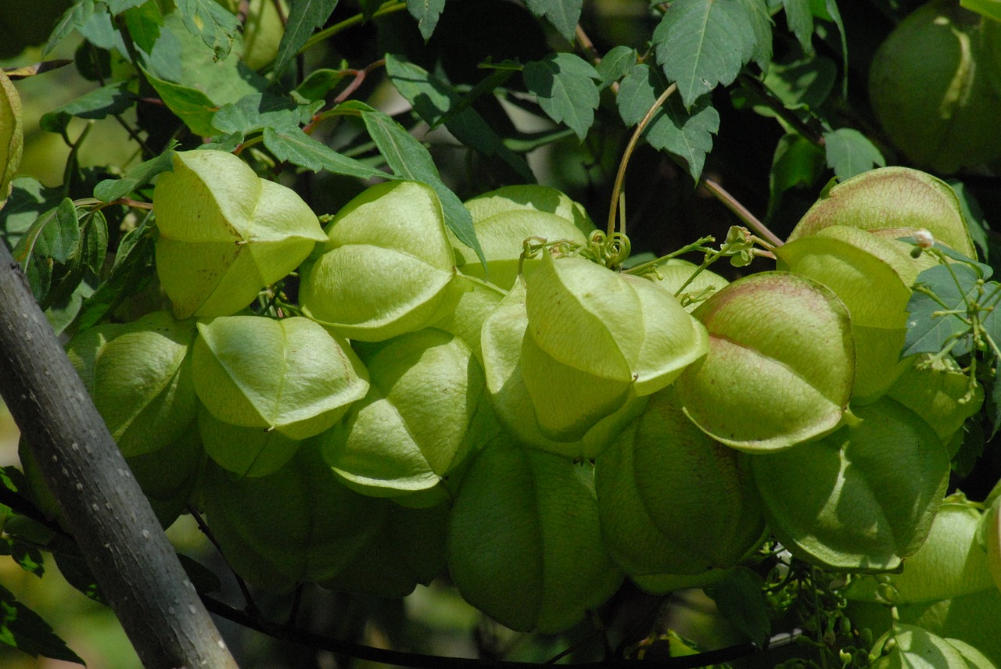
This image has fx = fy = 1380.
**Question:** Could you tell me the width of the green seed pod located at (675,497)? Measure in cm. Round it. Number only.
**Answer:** 4

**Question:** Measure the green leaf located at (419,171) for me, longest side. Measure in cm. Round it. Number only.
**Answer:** 5

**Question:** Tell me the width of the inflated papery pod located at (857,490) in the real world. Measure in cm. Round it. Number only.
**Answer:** 4

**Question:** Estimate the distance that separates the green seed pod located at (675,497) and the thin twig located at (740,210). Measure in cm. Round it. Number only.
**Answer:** 10

